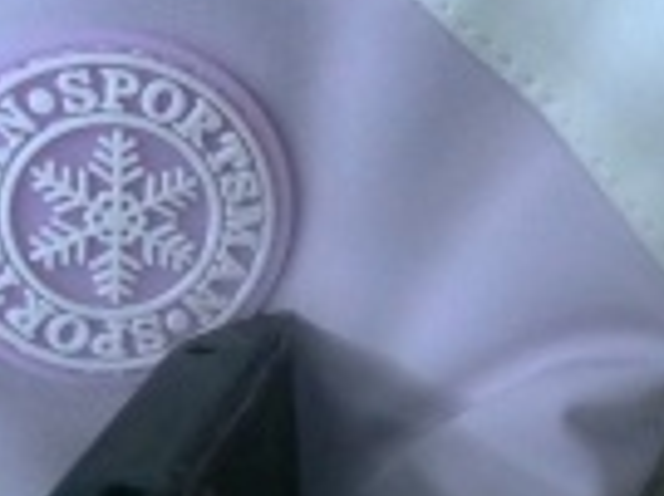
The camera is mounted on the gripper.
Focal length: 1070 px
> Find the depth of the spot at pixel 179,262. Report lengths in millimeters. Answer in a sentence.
The z-distance from the camera to the spot at pixel 179,262 is 95 millimeters.
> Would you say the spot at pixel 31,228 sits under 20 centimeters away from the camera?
yes
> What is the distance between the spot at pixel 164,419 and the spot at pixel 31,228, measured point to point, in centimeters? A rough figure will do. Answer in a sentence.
A straight line from the spot at pixel 164,419 to the spot at pixel 31,228 would be 3 centimeters long.
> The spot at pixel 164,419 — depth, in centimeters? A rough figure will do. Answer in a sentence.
In camera coordinates, the spot at pixel 164,419 has a depth of 8 centimeters.
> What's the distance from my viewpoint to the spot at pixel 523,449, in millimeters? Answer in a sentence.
The camera sees the spot at pixel 523,449 at a depth of 86 millimeters.
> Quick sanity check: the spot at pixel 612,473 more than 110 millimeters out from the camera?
no
